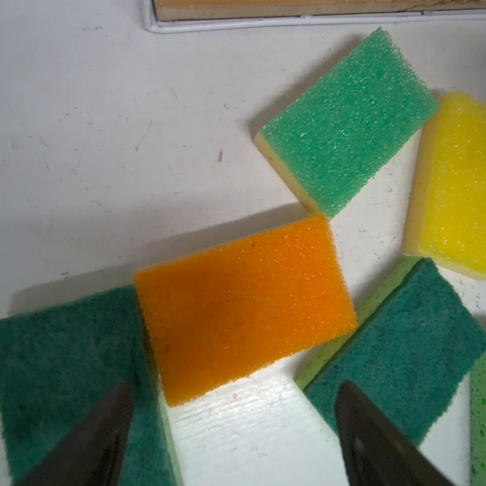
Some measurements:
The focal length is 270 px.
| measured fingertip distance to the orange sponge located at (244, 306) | 6.0 centimetres |
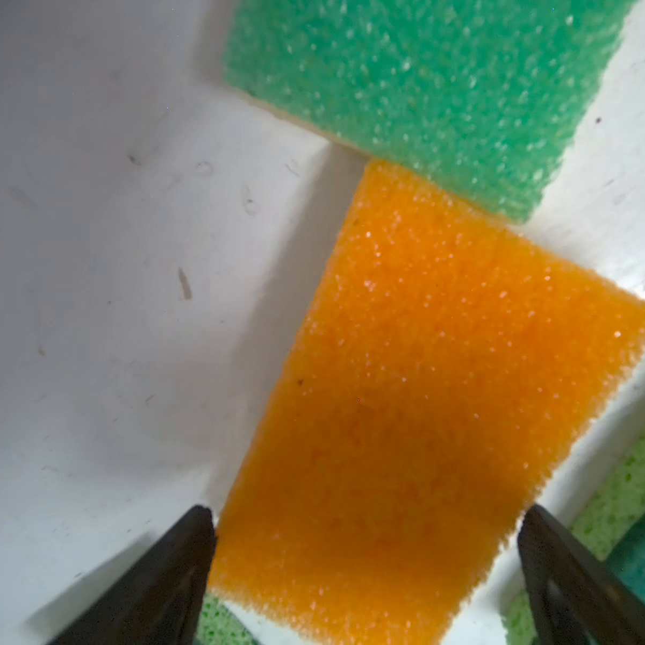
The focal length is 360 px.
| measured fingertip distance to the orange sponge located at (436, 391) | 4.0 centimetres |
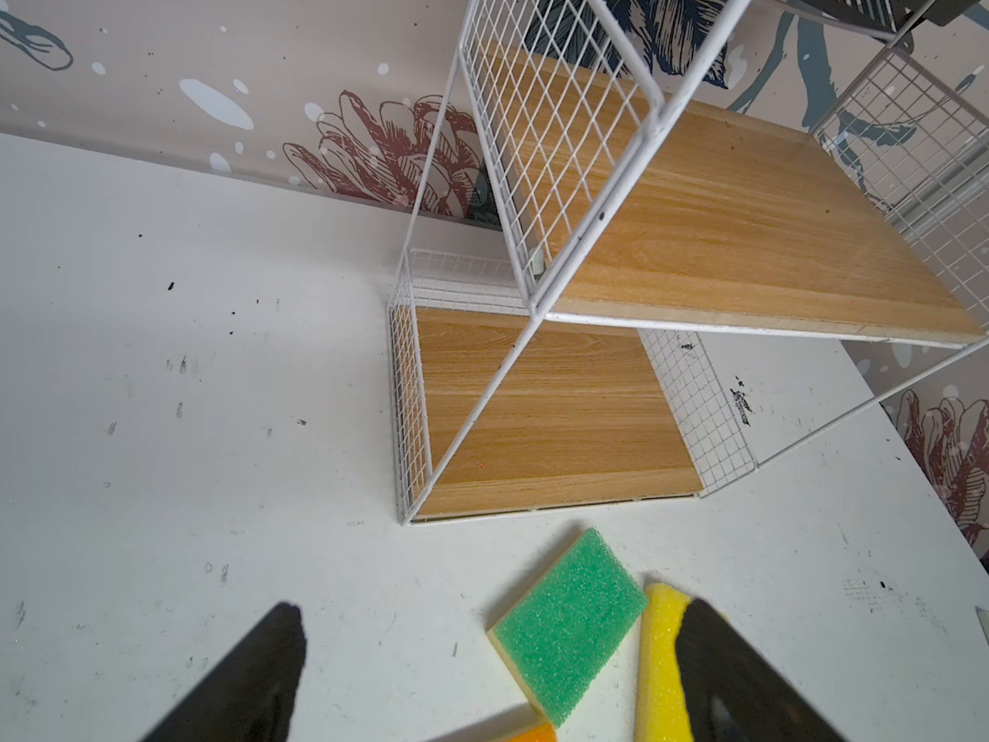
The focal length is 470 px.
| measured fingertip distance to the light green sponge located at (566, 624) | 28.2 centimetres |
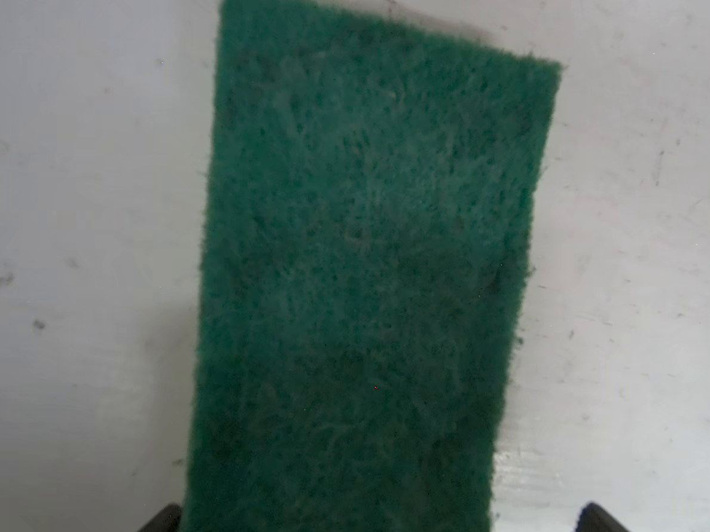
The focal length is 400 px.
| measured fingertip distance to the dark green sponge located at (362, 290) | 5.2 centimetres |
